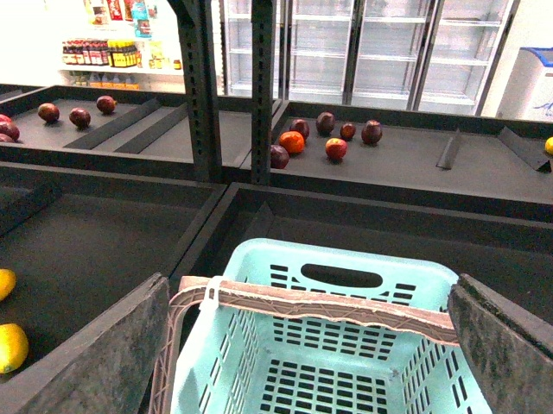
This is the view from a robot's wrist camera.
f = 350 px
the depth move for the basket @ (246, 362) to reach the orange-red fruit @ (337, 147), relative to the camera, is farther
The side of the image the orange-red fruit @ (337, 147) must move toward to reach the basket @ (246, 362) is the left.
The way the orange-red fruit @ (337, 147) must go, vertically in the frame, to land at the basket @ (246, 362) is down.
